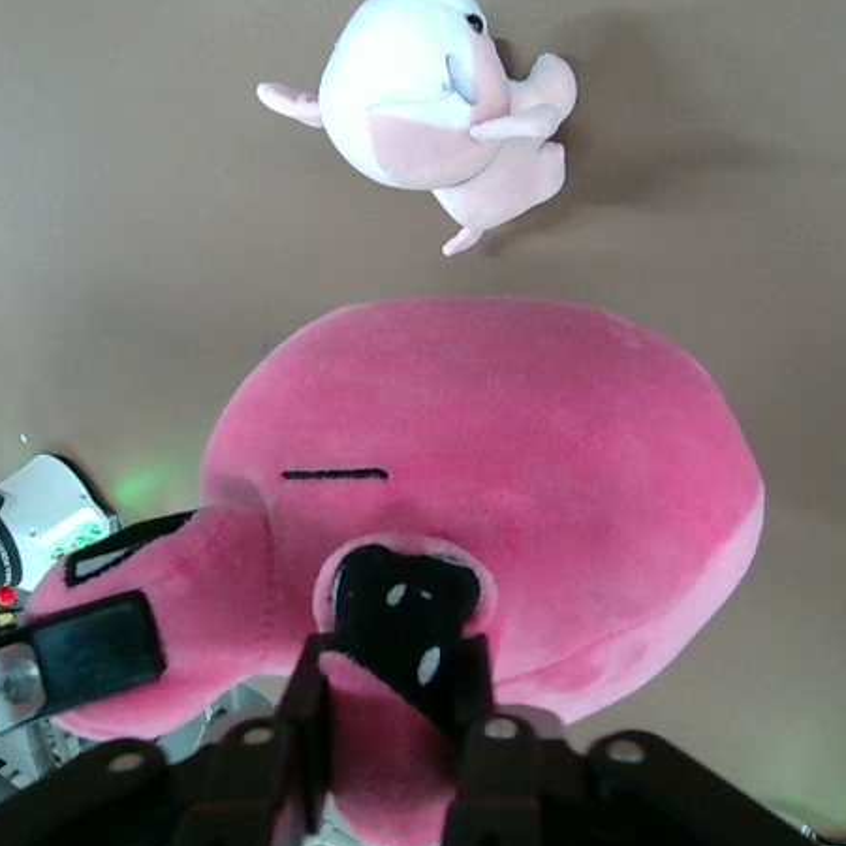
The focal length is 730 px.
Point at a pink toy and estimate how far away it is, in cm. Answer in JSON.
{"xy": [422, 108], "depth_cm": 36.3}
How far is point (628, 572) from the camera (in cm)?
17.0
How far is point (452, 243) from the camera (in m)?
0.533
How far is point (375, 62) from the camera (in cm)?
35.9
